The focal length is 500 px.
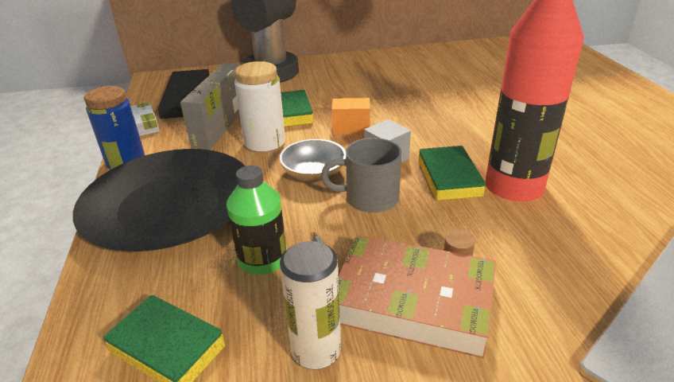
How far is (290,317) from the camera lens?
1.557 feet

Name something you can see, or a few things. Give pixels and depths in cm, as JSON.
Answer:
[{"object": "plate", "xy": [157, 200], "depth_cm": 75.5}, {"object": "jar", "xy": [114, 125], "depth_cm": 78.3}, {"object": "block", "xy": [350, 115], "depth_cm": 89.4}]

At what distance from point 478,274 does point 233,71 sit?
609mm

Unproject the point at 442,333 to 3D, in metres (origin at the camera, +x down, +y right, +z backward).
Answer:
(0.148, 0.109, -0.517)

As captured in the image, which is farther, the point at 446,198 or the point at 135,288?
the point at 446,198

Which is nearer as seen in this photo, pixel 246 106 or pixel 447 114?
pixel 246 106

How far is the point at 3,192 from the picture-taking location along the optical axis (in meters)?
2.321

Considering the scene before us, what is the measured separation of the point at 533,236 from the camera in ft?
2.195

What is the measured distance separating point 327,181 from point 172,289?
0.259 m

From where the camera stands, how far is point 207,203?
74.6 cm

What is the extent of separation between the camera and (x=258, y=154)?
86.5 centimetres

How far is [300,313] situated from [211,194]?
1.182ft

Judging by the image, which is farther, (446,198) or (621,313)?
(446,198)

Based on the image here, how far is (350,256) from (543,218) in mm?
295

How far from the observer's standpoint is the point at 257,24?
1.044 m

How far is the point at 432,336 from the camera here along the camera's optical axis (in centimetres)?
52.4

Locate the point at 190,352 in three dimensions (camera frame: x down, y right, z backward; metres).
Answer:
(0.162, -0.148, -0.502)

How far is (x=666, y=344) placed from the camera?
509 mm
